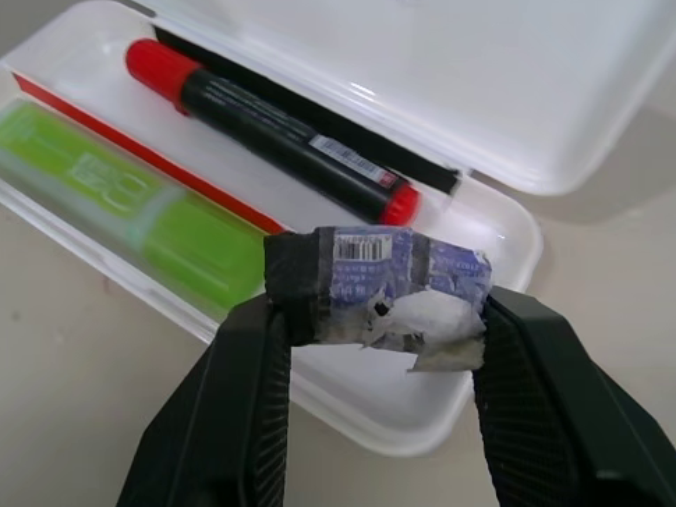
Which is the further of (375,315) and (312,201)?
(312,201)

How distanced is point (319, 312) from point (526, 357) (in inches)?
1.22

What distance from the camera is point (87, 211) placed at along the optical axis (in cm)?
17.6

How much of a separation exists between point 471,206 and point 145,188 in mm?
105

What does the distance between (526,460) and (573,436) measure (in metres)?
0.01

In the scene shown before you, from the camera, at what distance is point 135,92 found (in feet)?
0.68

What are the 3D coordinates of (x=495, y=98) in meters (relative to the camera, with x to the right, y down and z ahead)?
(0.047, -0.046, 0.163)

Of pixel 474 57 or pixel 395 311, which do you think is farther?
pixel 474 57

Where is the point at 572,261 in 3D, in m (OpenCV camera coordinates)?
(0.075, 0.002, 0.177)

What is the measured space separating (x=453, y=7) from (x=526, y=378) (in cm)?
11.8

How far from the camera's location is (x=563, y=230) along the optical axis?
18.3cm

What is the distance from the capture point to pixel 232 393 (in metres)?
0.07

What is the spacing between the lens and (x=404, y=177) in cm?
18.1

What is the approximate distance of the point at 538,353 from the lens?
0.07 m

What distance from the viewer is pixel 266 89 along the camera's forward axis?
7.47 inches

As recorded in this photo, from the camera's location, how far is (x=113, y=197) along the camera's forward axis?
6.81 inches
